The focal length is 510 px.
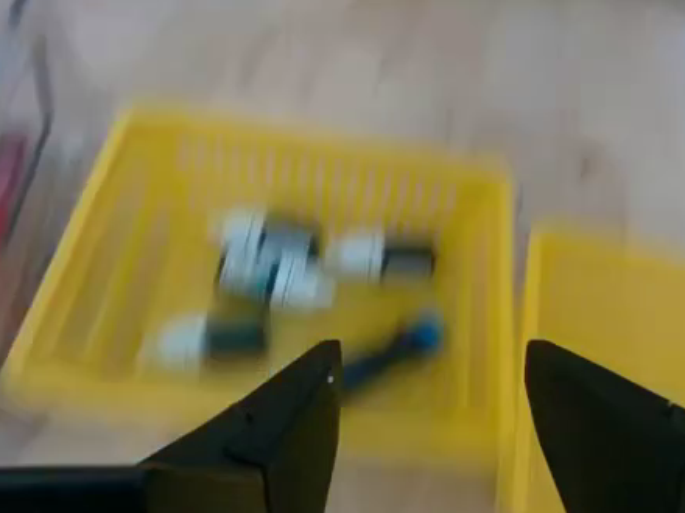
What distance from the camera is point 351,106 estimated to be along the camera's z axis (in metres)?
0.287

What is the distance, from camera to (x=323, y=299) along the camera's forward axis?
0.219 meters

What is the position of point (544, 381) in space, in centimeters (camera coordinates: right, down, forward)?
(3.8, 2.4, 9.3)

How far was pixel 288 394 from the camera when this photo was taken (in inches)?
3.10

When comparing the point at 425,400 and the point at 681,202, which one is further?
the point at 681,202

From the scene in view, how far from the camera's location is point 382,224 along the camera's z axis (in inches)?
8.93

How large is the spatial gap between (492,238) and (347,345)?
7.6cm

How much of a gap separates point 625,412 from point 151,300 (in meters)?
0.194

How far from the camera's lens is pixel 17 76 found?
0.162 m

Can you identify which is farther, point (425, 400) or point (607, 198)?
point (607, 198)

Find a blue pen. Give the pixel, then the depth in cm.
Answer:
[394, 347], 20.4 cm

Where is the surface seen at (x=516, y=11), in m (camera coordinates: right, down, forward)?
(0.120, -0.170, 0.342)

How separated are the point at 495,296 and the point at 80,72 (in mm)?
248

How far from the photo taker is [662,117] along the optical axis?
306mm

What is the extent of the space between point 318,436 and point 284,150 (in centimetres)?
14.3

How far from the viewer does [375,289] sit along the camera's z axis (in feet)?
0.748

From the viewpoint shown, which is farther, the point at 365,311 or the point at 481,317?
the point at 365,311

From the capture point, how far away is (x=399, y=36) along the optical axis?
31.9 centimetres
